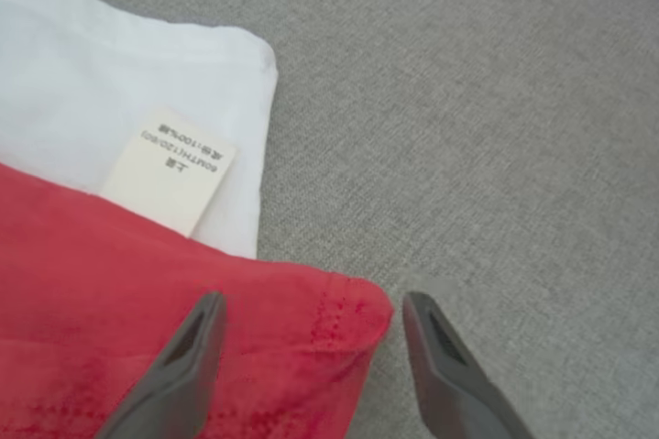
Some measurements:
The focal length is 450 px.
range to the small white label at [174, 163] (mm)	129
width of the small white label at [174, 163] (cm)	2.8
